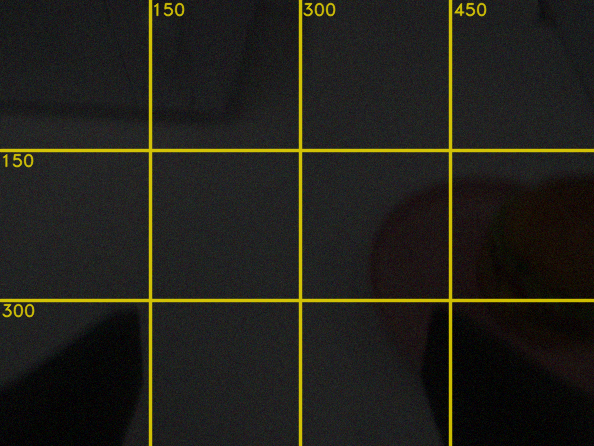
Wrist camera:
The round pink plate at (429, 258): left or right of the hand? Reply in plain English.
Right, as far as I can tell.

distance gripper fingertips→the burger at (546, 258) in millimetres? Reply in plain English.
Roughly 267 millimetres.

